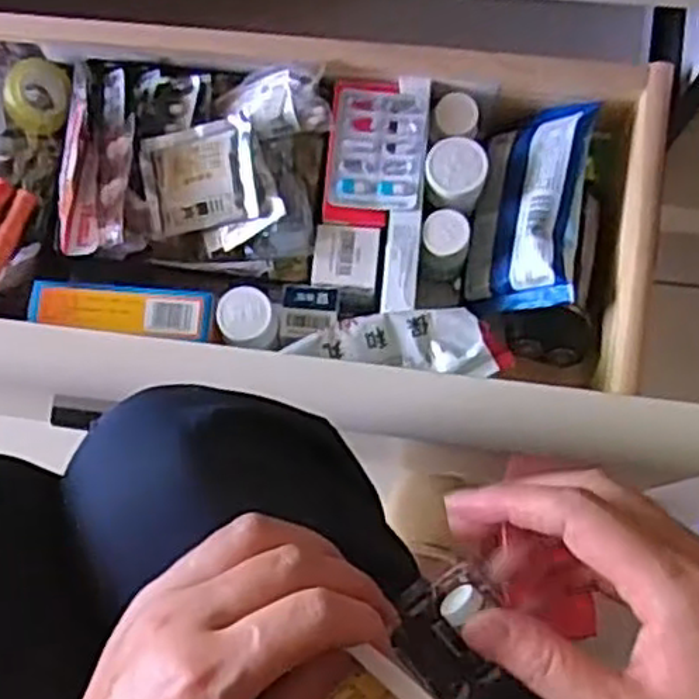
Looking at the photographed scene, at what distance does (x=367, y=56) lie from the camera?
0.60 metres

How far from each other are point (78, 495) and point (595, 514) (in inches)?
7.96

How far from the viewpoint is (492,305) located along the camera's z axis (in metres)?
0.61

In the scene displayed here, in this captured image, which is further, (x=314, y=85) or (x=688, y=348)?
(x=688, y=348)

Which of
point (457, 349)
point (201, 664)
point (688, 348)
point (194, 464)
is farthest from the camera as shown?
point (688, 348)

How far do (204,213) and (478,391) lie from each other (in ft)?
0.71

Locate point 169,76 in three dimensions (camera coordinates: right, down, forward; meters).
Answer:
(-0.122, -0.182, 0.614)

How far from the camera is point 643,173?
58.5 centimetres

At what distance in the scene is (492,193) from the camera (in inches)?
24.49

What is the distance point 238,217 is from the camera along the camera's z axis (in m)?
0.58

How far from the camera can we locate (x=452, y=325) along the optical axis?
556mm

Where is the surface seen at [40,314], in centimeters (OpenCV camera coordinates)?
(-19.7, -2.3, 55.5)

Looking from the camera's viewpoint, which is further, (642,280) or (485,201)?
(485,201)

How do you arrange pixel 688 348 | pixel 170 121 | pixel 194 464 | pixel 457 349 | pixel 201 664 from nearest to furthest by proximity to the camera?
pixel 201 664 < pixel 194 464 < pixel 457 349 < pixel 170 121 < pixel 688 348

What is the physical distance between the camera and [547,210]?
584 millimetres

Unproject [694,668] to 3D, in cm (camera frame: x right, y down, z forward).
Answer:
(10.4, 9.6, 26.7)

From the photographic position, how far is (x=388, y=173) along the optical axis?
587 millimetres

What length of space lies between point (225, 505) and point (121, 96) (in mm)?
356

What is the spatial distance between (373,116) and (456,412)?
21.3 centimetres

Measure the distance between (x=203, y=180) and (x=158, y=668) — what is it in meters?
0.38

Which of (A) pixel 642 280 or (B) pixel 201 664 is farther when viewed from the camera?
(A) pixel 642 280

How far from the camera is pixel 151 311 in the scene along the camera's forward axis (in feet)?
1.81

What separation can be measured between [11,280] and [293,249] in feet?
0.61
